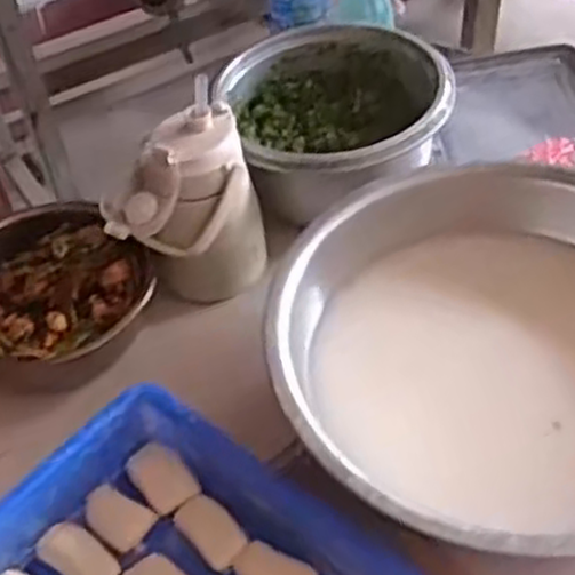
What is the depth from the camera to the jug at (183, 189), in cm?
83.7
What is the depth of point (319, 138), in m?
0.900
